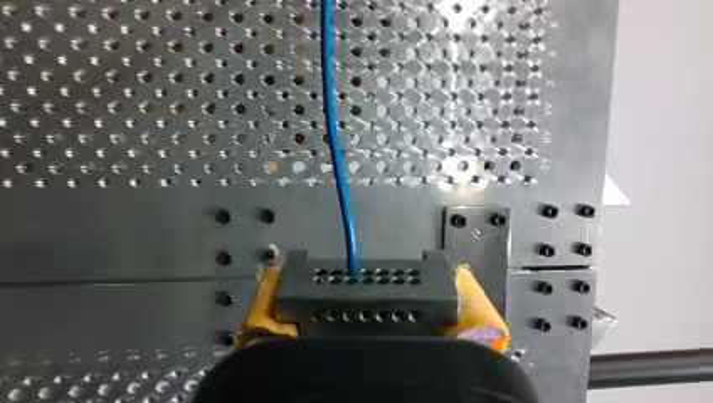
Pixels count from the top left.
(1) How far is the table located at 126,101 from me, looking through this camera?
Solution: 33.7 cm
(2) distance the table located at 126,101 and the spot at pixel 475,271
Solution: 27.2 cm
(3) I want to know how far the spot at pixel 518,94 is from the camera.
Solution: 36.9 cm
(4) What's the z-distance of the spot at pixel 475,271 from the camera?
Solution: 38.2 cm
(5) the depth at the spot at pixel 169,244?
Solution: 35.5 cm
